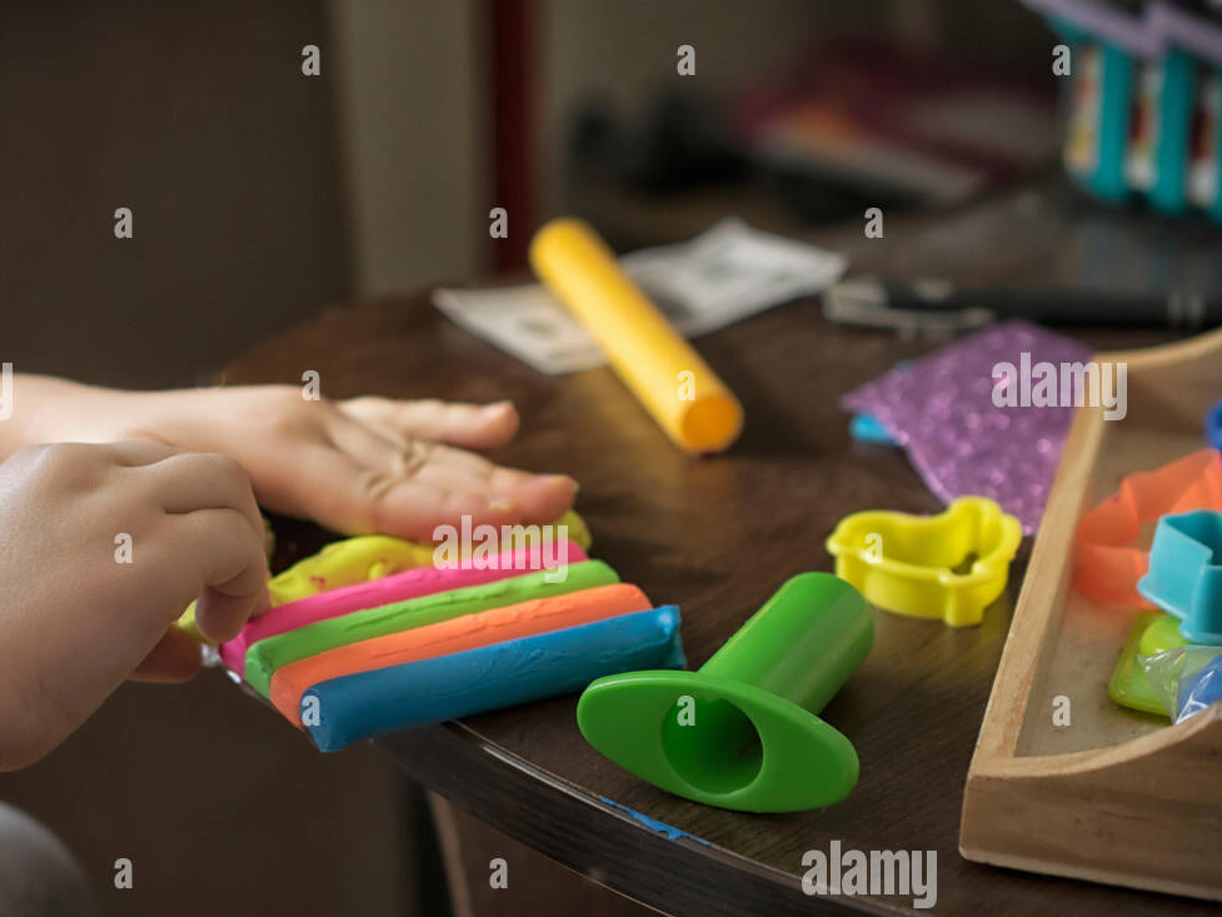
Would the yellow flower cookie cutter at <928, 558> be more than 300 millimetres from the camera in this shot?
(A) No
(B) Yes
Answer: B
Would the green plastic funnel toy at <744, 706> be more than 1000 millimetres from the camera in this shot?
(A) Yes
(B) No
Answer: B
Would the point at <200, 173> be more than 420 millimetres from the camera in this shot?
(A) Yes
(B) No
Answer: A
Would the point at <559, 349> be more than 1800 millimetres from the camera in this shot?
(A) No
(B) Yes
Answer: A
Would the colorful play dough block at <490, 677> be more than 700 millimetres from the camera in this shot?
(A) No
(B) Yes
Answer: A
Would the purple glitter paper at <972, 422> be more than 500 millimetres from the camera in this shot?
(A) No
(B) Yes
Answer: B
